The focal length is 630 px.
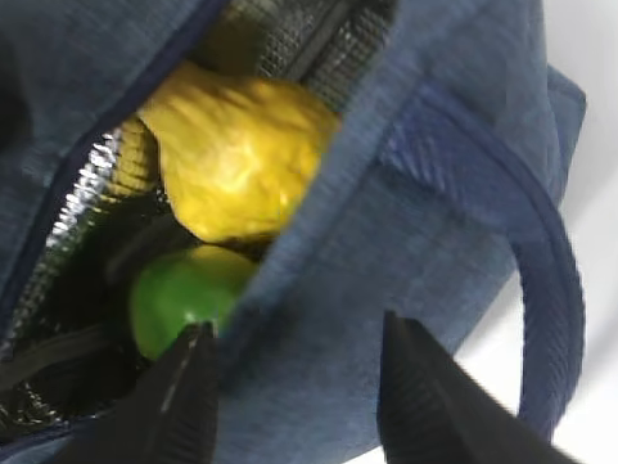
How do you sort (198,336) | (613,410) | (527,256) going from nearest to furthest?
(198,336) < (527,256) < (613,410)

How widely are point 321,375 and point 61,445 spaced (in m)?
0.068

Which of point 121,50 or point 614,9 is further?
point 614,9

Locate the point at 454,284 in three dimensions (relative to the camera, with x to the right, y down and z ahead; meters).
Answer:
(0.036, 0.013, 0.155)

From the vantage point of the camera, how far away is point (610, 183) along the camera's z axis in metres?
0.268

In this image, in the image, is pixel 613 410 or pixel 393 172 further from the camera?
pixel 613 410

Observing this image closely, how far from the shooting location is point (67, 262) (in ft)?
0.781

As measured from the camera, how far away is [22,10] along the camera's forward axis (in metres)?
0.174

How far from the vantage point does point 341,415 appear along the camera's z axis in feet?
0.526

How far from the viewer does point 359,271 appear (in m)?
0.132

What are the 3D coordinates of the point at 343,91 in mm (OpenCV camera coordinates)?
(16, -65, 291)

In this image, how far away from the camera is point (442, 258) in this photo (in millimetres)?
145

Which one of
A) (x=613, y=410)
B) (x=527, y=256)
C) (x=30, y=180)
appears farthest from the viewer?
(x=613, y=410)

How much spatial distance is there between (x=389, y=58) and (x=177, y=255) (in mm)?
121

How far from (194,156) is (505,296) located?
0.151 meters

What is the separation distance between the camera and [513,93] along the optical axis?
0.429 ft

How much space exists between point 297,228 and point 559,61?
21.1 centimetres

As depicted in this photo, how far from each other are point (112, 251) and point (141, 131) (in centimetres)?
6.7

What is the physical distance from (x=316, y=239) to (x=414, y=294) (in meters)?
0.037

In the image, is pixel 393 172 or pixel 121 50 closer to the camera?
pixel 393 172

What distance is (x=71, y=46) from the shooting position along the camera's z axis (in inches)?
6.95

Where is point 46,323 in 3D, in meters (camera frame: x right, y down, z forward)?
(-0.100, 0.035, 0.240)

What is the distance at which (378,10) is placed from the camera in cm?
28.6
